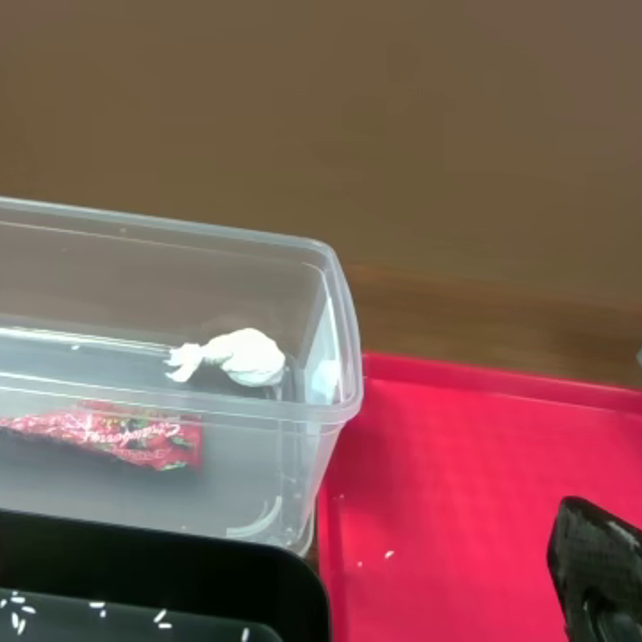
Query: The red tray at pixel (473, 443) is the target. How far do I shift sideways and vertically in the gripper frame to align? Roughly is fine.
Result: To line the gripper up with the red tray at pixel (473, 443) in its own frame, it should move 13 cm to the right and 17 cm down.
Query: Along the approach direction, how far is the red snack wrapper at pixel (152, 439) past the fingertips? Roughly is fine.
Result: Close to 20 cm.
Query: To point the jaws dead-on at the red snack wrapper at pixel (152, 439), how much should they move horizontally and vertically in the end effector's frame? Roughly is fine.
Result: It's 7 cm to the left and 14 cm down in the gripper's frame.
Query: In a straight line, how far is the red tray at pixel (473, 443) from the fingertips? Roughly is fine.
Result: 33 cm from the fingertips.
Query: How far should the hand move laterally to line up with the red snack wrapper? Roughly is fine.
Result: My estimate is 7 cm to the left.
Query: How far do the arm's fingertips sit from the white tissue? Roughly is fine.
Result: I estimate 29 cm.
